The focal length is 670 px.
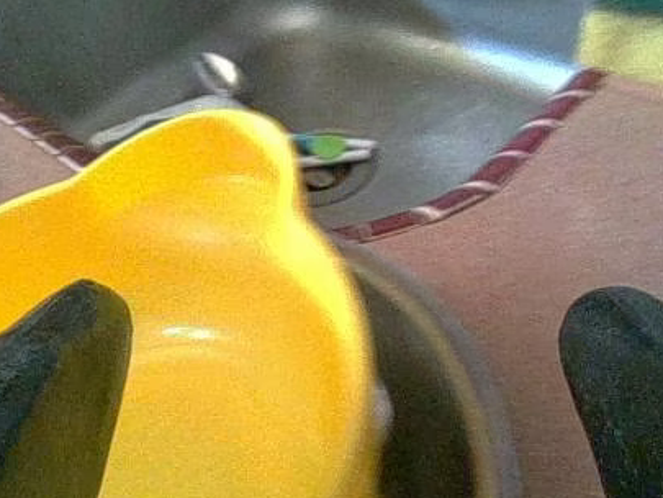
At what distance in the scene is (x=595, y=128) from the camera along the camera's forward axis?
22.7 centimetres

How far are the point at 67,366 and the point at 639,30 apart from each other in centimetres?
22.1

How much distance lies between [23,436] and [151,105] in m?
0.51

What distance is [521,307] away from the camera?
18.2 cm

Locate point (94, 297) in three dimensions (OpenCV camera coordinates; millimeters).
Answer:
(-34, 7, 91)

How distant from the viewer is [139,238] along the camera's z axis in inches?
5.97

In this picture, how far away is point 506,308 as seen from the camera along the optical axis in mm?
182

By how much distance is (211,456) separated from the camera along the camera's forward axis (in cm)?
13.8

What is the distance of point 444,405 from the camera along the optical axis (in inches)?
5.61

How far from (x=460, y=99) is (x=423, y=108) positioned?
0.091ft

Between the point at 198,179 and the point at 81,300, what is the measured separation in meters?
0.07

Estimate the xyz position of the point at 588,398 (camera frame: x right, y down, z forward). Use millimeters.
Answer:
(36, 21, 92)

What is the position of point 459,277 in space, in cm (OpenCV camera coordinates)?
(3.7, 0.8, 19.2)

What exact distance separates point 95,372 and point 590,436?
0.07m

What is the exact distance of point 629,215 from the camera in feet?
0.65

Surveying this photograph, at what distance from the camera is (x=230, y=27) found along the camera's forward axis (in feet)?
1.87

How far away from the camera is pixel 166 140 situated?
0.489 ft

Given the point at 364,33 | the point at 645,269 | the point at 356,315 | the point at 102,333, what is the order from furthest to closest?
the point at 364,33 → the point at 645,269 → the point at 356,315 → the point at 102,333

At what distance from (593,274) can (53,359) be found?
0.15 metres

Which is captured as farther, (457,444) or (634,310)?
(457,444)

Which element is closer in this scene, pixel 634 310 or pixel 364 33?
pixel 634 310

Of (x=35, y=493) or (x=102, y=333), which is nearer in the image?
(x=35, y=493)

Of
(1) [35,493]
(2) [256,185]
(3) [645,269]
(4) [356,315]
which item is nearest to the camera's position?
(1) [35,493]
